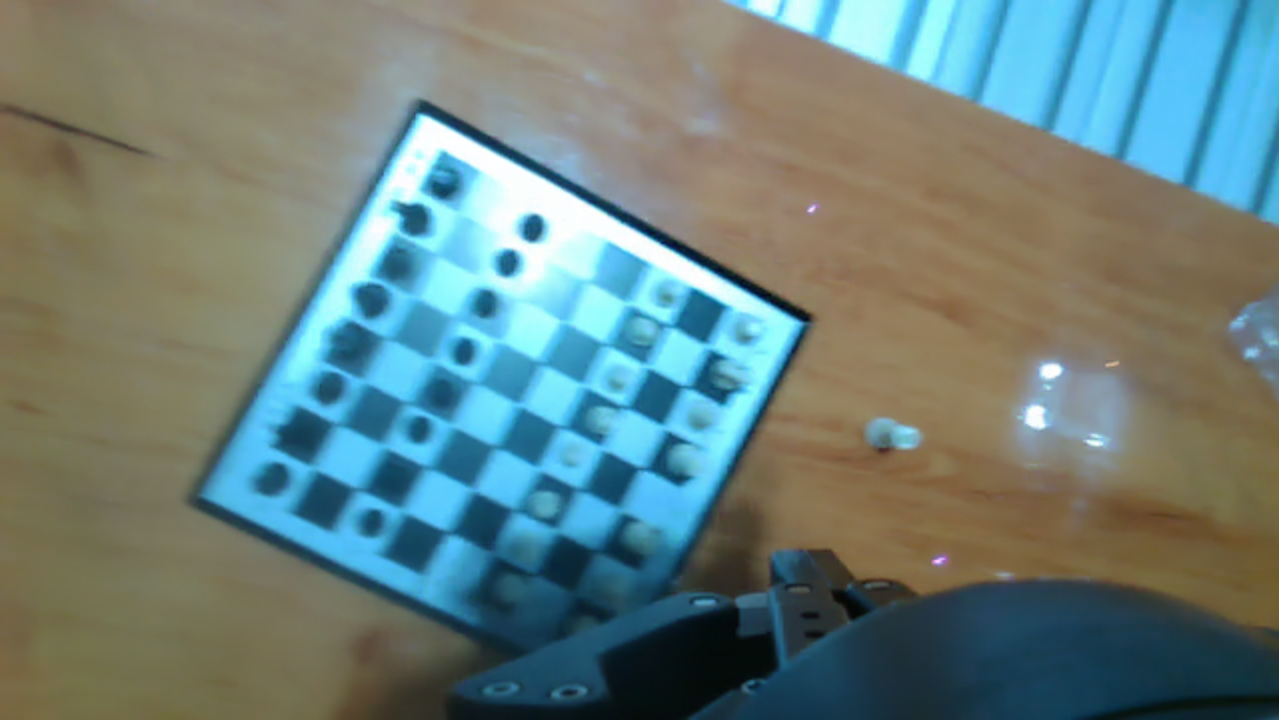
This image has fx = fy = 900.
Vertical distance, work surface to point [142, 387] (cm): 0
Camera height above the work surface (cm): 45
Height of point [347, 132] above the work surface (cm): 0
